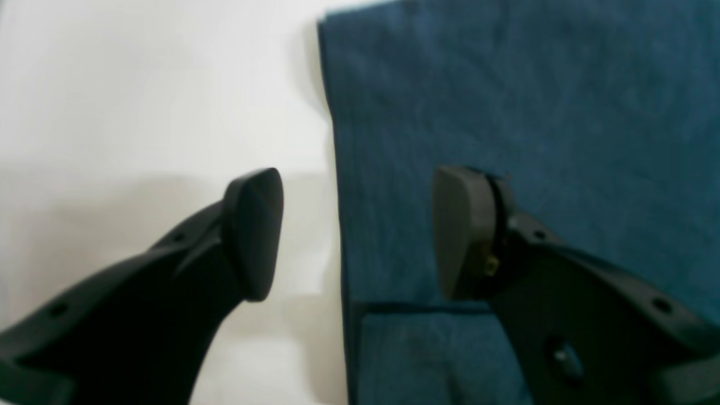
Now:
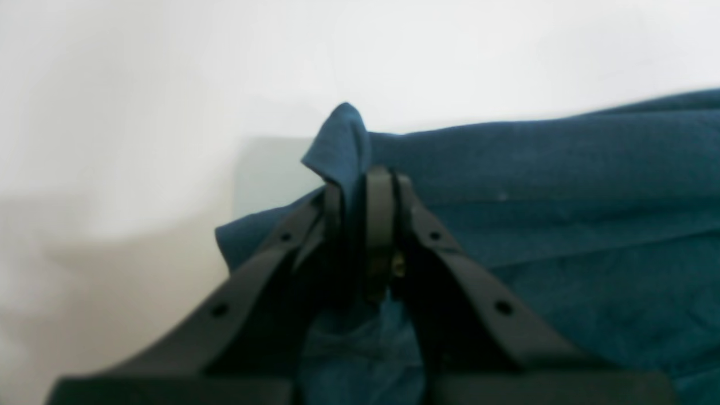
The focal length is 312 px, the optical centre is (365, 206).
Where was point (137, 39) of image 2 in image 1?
[215, 97]
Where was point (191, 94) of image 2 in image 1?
[256, 148]
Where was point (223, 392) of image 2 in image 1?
on the gripper
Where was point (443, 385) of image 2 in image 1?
on the gripper
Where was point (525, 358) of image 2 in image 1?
on the gripper
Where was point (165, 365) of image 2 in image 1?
on the gripper
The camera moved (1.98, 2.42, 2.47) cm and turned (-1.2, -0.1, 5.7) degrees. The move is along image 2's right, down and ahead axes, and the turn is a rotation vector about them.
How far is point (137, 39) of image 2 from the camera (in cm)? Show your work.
Same point in image 1: (215, 97)
Lens distortion: small
Without the rotation = (215, 97) rotated by (1.2, 0.1, -5.7) degrees = (204, 105)
Parallax in x = 204 - 137 = 67 px
Pixels from centre = 204 - 365 = -161 px
Depth = (focal length · move right - pixels from centre · move ahead) / parallax = (312 · 1.98 - (-161) · 2.47) / 67 = (617.76 - (-397.67)) / 67 = 1015.43 / 67 = 15.2 cm
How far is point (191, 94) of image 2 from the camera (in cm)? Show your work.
Same point in image 1: (256, 148)
Lens distortion: small
Without the rotation = (256, 148) rotated by (1.2, 0.1, -5.7) degrees = (251, 152)
Parallax in x = 251 - 191 = 60 px
Pixels from centre = 251 - 365 = -114 px
Depth = (focal length · move right - pixels from centre · move ahead) / parallax = (312 · 1.98 - (-114) · 2.47) / 60 = (617.76 - (-281.58)) / 60 = 899.34 / 60 = 15.0 cm
